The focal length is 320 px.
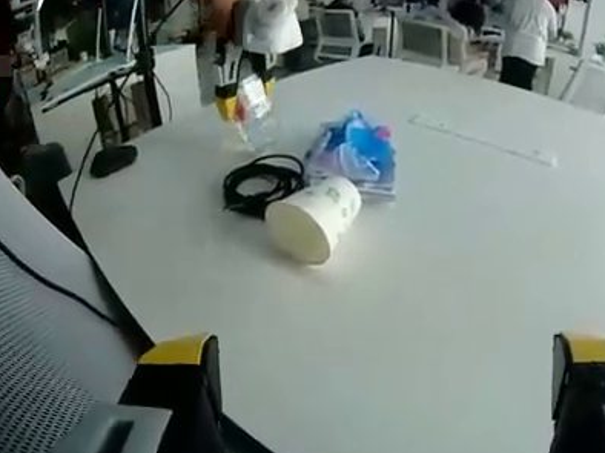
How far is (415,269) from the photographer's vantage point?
0.305 m

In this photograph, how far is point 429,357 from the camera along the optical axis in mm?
230

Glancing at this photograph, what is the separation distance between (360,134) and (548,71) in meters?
2.898

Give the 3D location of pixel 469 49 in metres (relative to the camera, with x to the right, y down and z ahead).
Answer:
(1.165, -1.308, 1.902)

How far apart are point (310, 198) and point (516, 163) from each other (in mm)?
383

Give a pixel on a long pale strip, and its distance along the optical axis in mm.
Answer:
(482, 145), 506 mm

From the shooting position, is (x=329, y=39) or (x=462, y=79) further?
(x=329, y=39)

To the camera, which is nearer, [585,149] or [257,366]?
[257,366]

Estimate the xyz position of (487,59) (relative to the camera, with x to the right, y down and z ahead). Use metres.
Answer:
(1.473, -1.402, 2.117)

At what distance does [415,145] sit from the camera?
0.514 metres

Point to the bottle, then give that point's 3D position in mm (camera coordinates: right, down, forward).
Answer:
(249, 111), at (-80, -159, 439)

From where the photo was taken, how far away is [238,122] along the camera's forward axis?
0.454m

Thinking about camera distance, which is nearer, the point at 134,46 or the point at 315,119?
the point at 315,119

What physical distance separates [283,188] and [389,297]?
20.4 centimetres

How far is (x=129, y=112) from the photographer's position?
211.4cm

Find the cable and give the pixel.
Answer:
[260,185]

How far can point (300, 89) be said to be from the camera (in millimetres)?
791

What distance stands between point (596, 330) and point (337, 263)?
272 mm

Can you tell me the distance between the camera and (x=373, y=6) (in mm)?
2976

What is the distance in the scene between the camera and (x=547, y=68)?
204.2 centimetres
